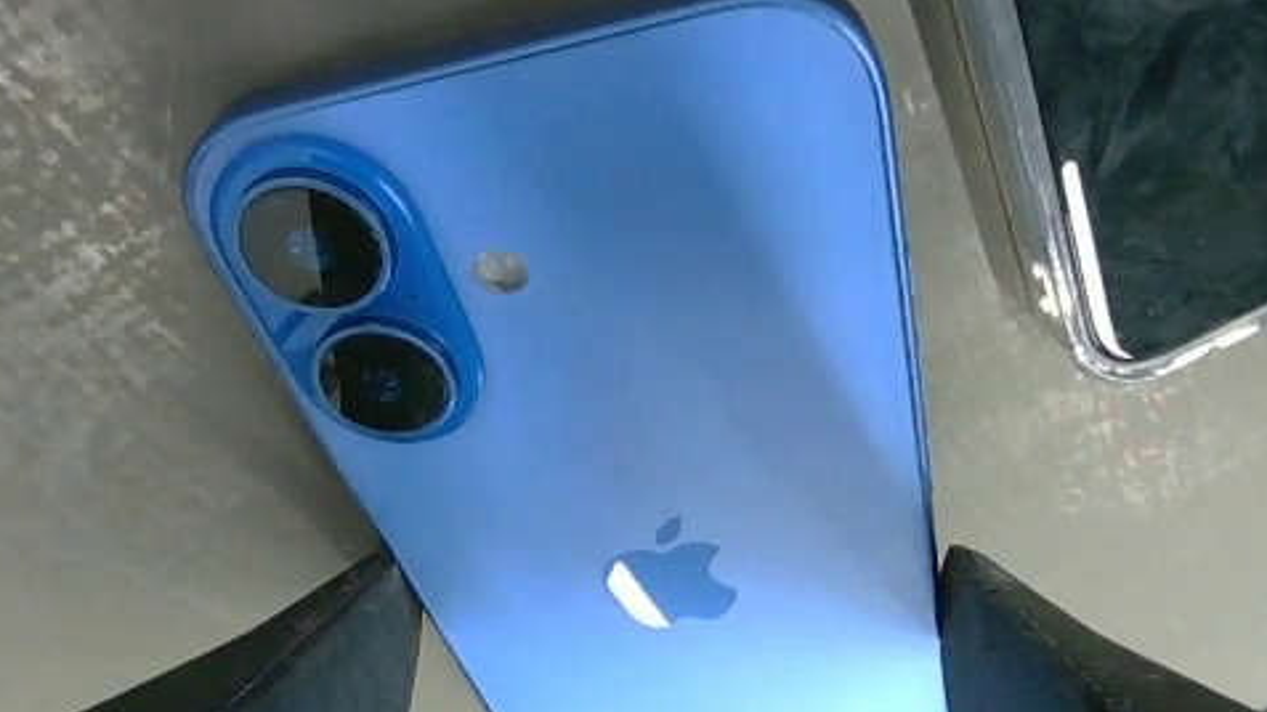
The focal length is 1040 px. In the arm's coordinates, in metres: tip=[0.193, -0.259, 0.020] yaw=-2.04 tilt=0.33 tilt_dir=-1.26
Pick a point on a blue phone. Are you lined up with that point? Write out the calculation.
Blue phone: pixel (569, 277)
Spot straight below the gripper: (676, 578)
Error right in the image ≈ -0.013 m
Error up in the image ≈ 0.054 m
Image right, in the arm's axes = (cos(yaw), sin(yaw)) = (cos(-2.04), sin(-2.04)) = (-0.452, -0.892)
Image up, in the arm's axes = (-sin(yaw), cos(yaw)) = (0.892, -0.452)
Move = error right · image right + error up · image up = -0.013 · (-0.452, -0.892) + 0.054 · (0.892, -0.452) = (0.054, -0.013) m
Target = tip + move = (0.193, -0.259) + (0.054, -0.013) = (0.247, -0.272) m
Length of the move = √(0.054² + (-0.013)²) = 0.056 m
Lined up (within 0.02 m)? 0.056 ≥ 0.02, so no
